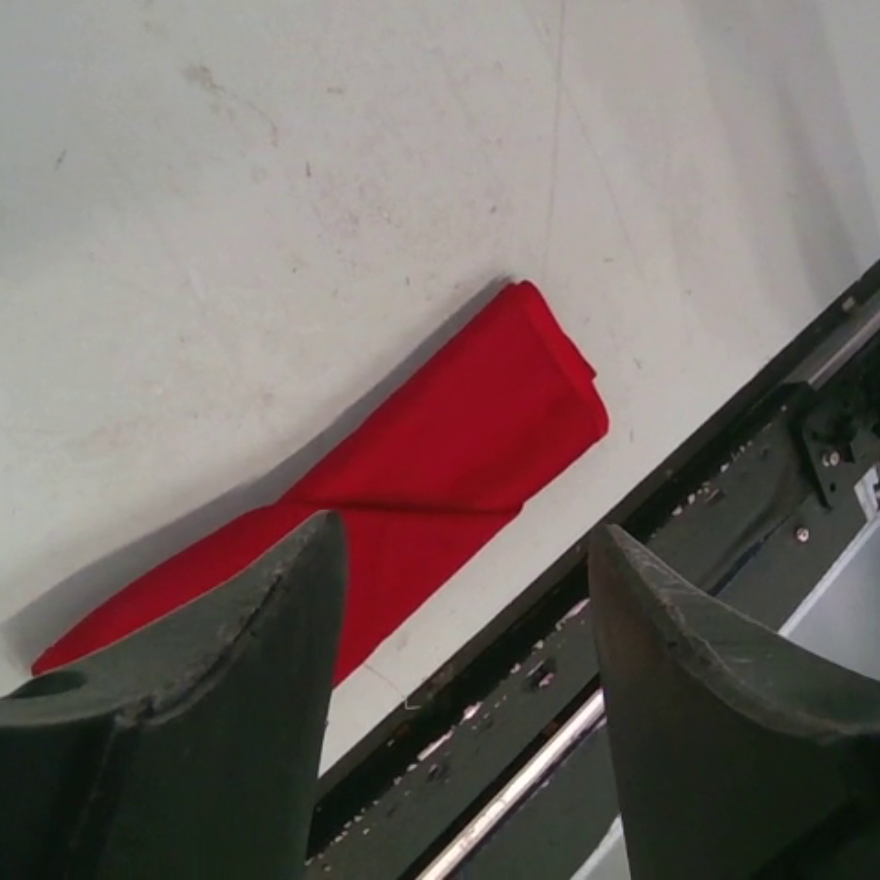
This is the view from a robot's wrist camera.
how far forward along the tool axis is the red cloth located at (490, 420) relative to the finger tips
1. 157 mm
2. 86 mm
1

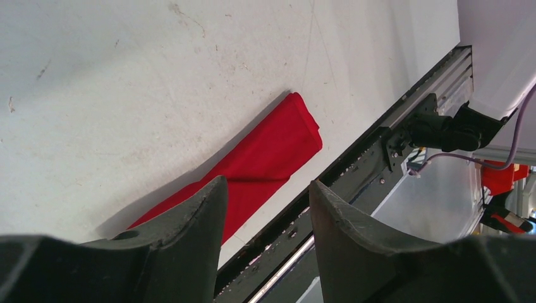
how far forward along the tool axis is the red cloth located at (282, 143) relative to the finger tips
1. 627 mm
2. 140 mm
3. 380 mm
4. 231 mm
2

